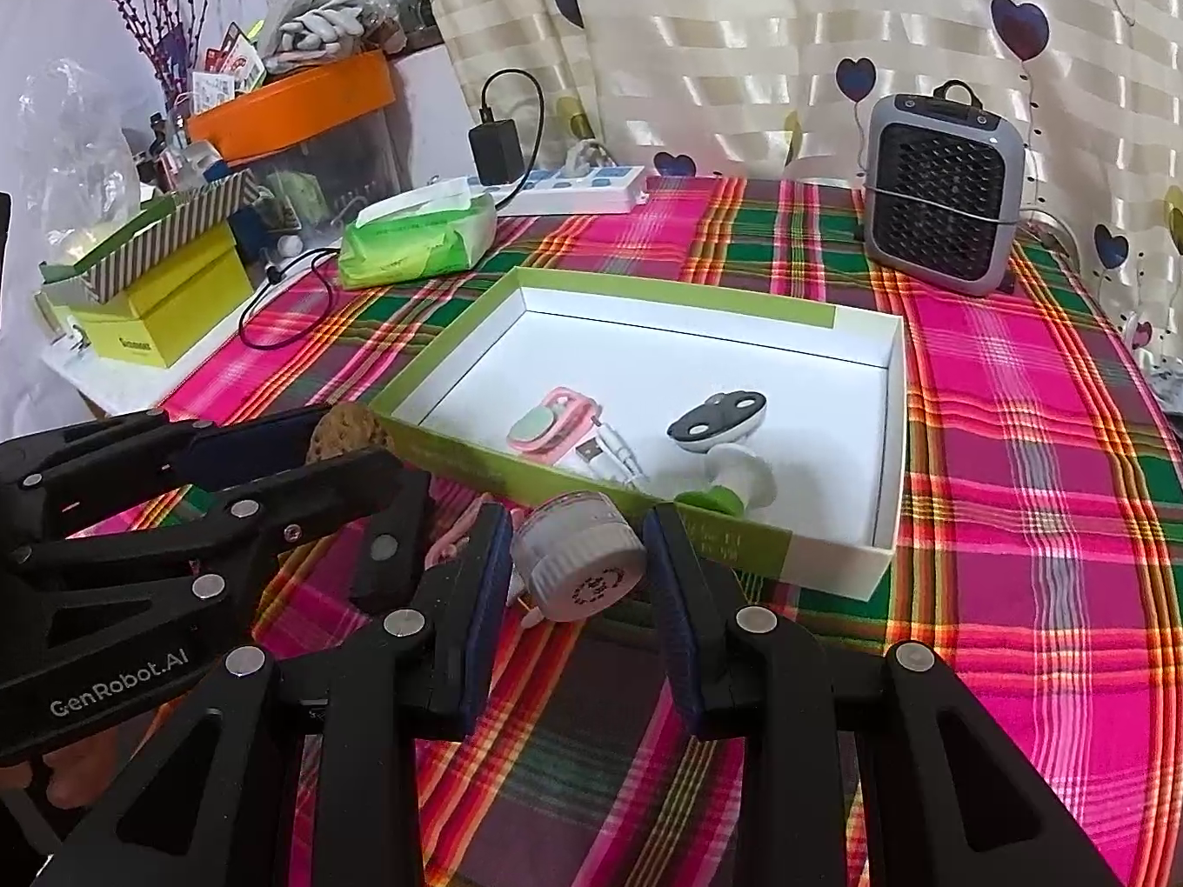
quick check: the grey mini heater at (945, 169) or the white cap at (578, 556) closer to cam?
The white cap.
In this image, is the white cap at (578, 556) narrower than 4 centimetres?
Yes.
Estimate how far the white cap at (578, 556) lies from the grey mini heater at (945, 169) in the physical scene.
13.6 inches.
